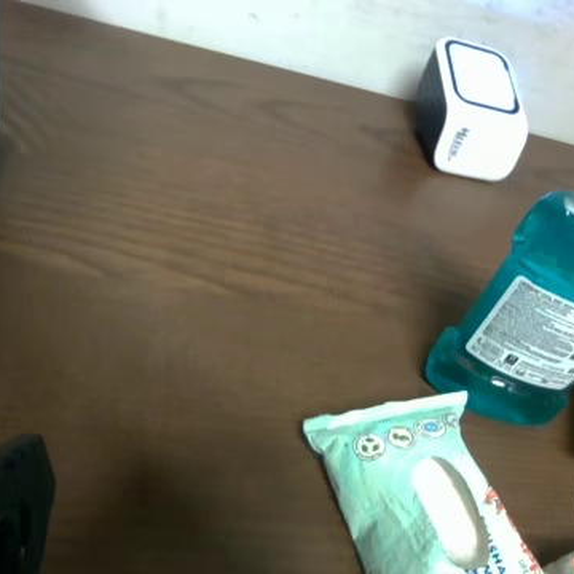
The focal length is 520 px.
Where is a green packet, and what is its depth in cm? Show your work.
Position in the image: (431, 525)
Opposite edges: (349, 526), (480, 471)
Size in the image = √((480 - 349)² + (526 - 471)²) = 142 px
True size ≈ 6.0 cm
Depth = focal length · true size / size in the image = 520 · 6.0 / 142 = 22.0 cm
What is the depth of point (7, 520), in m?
0.081
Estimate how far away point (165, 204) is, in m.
0.344
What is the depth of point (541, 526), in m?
0.259
